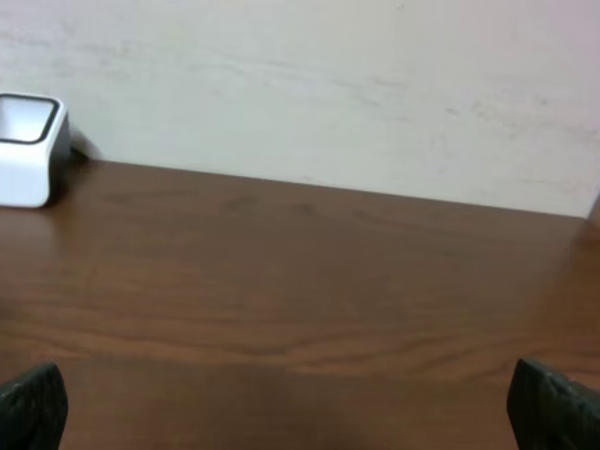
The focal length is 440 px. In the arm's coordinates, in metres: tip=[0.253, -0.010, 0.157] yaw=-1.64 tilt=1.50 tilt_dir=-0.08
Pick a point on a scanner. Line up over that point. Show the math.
Scanner: at (12, 149)
Spot straight below the gripper: below the image
Gap right in the image ≈ -0.258 m
Gap up in the image ≈ 0.350 m
Image right, in the arm's axes = (cos(yaw), sin(yaw)) = (cos(-1.64), sin(-1.64)) = (-0.069, -0.998)
Image up, in the arm's axes = (-sin(yaw), cos(yaw)) = (0.998, -0.069)
Move = gap right · image right + gap up · image up = -0.258 · (-0.069, -0.998) + 0.350 · (0.998, -0.069) = (0.367, 0.233) m
Goal = tip + move = (0.253, -0.010) + (0.367, 0.233) = (0.620, 0.223) m
Distance to move = √(0.367² + 0.233²) = 0.435 m
Lined up already (within 0.02 m)? 0.435 ≥ 0.02, so no
